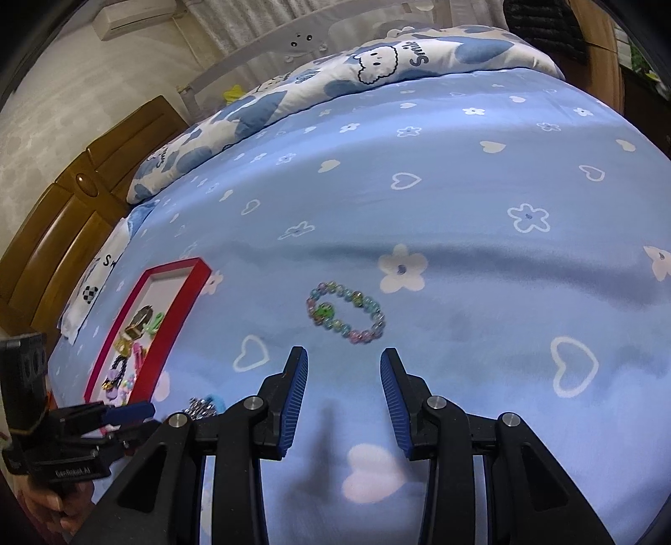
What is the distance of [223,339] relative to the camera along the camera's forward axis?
24.4cm

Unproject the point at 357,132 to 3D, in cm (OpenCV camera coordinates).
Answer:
(3.3, -29.5, 42.8)

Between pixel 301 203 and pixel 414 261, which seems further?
pixel 301 203

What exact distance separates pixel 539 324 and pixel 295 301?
7.93 inches

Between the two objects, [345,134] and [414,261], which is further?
[345,134]

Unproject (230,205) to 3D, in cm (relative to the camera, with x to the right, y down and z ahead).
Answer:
(-21.0, -15.7, 44.7)

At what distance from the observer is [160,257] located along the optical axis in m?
0.475

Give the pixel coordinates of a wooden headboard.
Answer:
(71, 226)

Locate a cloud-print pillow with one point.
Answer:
[377, 63]

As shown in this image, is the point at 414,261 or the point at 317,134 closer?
the point at 414,261

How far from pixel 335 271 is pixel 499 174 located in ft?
0.715

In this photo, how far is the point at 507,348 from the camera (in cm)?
13.6

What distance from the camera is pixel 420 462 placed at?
0.116 metres

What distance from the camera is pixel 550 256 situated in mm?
153

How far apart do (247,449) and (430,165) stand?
332 mm

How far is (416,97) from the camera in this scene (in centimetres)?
47.2

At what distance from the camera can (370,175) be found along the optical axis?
31.6 centimetres

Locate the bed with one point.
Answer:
(482, 201)

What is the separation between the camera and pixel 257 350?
0.218 m

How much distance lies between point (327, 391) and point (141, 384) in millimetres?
234
